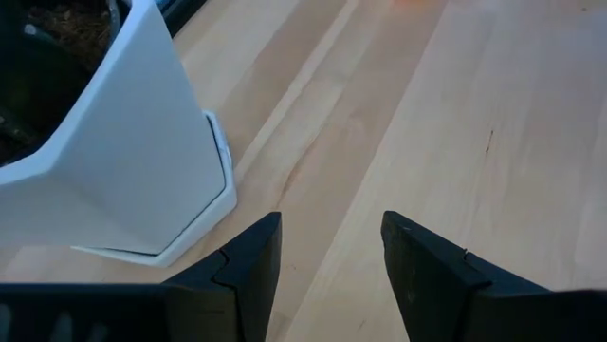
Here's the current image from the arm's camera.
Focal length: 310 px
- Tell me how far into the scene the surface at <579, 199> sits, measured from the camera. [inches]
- about 8.0 inches
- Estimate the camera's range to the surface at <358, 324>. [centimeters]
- about 18.6 centimeters
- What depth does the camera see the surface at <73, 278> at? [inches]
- about 8.6 inches
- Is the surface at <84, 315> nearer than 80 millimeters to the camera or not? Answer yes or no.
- yes
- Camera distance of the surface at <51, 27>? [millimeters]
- about 149 millimeters
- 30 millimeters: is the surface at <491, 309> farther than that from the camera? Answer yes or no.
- yes
